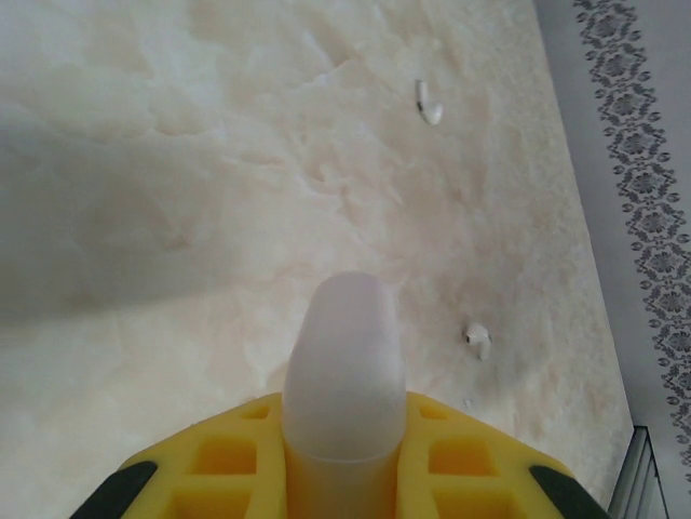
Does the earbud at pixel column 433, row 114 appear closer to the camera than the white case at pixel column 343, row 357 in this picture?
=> No.
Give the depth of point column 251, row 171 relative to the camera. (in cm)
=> 18.8 cm.
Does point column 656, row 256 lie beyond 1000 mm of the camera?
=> No.
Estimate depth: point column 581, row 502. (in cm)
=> 5.4 cm.
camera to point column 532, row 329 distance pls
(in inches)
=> 15.5 in.
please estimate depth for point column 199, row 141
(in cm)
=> 17.2 cm.
